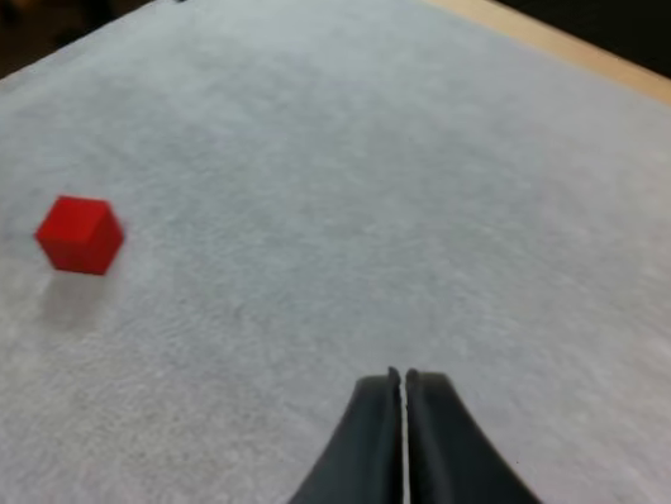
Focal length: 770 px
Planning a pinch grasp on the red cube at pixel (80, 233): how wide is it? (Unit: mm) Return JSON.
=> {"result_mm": 59}
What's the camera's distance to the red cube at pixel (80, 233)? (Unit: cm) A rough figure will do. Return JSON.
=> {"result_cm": 53}
